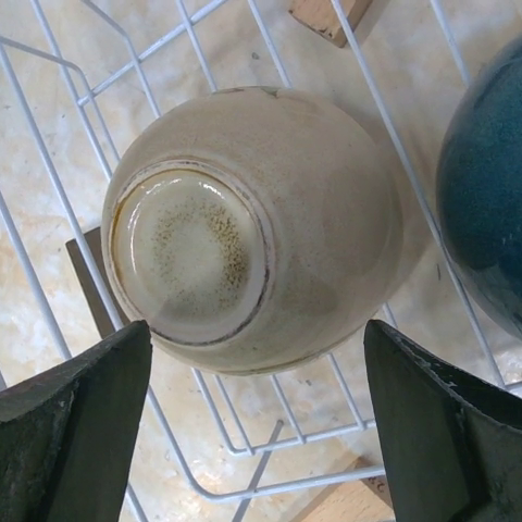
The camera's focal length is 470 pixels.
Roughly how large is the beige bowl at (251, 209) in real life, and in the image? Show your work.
Real span ≈ 10.4 cm
Edges: (108, 274), (394, 187)
Apparent span = sqrt((394 - 108)^2 + (274 - 187)^2) = 299 px
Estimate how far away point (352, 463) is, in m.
0.235
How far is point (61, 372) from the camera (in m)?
0.099
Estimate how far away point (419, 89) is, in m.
0.195
